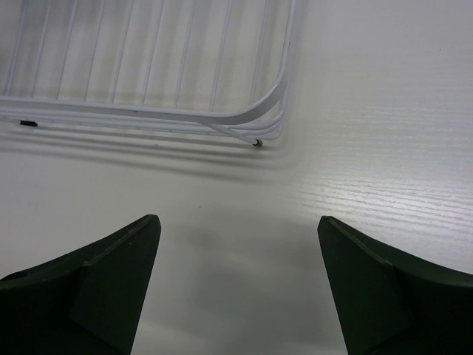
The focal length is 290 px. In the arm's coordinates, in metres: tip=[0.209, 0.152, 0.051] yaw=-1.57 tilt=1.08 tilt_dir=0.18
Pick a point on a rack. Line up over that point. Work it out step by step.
Rack: pixel (194, 66)
Where the gripper would land: (265, 227)
Gap right in the picture ≈ -0.058 m
Gap up in the picture ≈ 0.135 m
Picture right, in the arm's axes = (cos(yaw), sin(yaw)) = (cos(-1.57), sin(-1.57)) = (0.001, -1.000)
Picture up, in the arm's axes = (-sin(yaw), cos(yaw)) = (1.000, 0.001)
Move = gap right × picture right + gap up × picture up = -0.058 × (0.001, -1.000) + 0.135 × (1.000, 0.001) = (0.135, 0.058) m
Goal = tip + move = (0.209, 0.152) + (0.135, 0.058) = (0.344, 0.210) m
Distance to move = √(0.135² + 0.058²) = 0.147 m
Lined up to begin with (within 0.02 m)? 0.147 ≥ 0.02, so no
